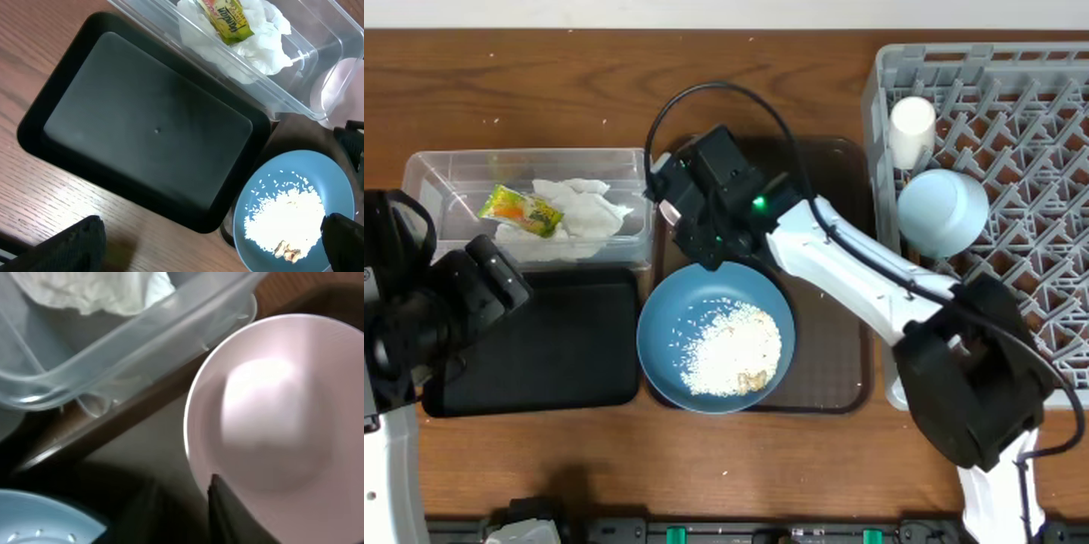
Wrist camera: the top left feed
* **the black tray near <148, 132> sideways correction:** Left: 8.9 cm.
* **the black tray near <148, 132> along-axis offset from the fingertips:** 24.8 cm.
